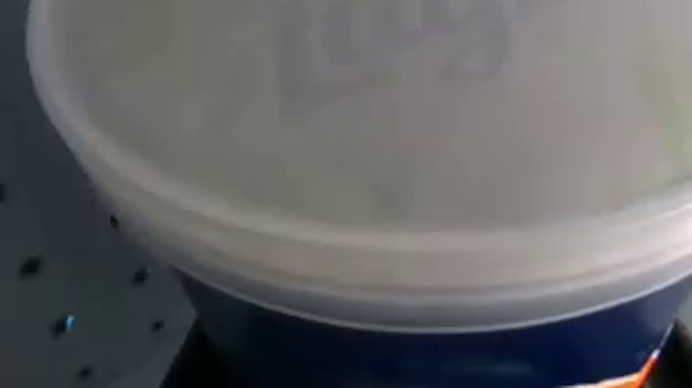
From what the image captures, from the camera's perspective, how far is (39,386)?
224 millimetres

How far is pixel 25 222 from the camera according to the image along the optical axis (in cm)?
19.9

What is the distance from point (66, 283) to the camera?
216mm

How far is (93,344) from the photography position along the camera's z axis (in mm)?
232

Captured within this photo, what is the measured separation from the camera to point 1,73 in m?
0.178

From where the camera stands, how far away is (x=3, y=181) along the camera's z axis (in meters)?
0.190

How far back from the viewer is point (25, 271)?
0.208 meters

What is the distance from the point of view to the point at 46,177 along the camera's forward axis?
0.647 feet
